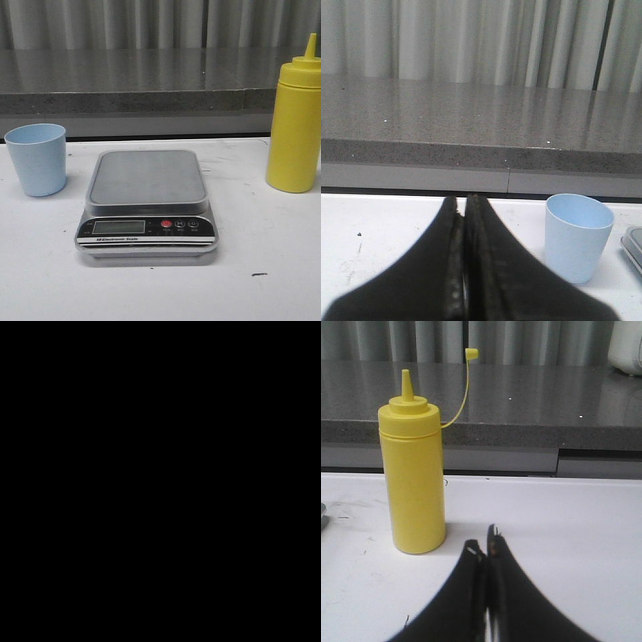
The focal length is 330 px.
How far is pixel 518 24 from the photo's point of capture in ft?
3.52

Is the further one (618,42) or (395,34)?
(618,42)

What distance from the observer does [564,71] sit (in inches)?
45.23

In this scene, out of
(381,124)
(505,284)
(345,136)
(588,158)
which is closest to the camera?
(505,284)

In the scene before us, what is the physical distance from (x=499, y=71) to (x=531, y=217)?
2.317 feet

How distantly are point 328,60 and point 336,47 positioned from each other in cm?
4.6

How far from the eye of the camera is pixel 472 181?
22.07 inches

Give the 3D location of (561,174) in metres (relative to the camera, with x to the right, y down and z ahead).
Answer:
(0.136, 0.024, 0.569)

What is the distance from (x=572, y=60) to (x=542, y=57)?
11.0cm

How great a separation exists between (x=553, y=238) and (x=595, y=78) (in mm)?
932

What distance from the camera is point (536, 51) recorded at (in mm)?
1093

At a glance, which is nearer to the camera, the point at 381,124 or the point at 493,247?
the point at 493,247

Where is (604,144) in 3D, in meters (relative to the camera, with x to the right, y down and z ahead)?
(0.212, -0.029, 0.579)

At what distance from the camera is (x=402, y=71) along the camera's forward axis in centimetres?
106.8

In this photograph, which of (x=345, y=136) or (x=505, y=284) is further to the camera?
(x=345, y=136)

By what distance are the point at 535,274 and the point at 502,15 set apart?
1078 mm

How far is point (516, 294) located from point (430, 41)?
42.98 inches

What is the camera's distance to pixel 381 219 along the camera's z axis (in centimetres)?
47.6

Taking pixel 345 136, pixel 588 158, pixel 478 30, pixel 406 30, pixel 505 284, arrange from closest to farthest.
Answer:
pixel 505 284
pixel 345 136
pixel 588 158
pixel 406 30
pixel 478 30

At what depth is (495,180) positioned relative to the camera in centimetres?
56.4

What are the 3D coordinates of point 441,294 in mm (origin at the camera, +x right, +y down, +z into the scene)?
(-7, 25, 62)

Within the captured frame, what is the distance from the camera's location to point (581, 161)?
0.55 m

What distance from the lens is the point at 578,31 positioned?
43.59 inches
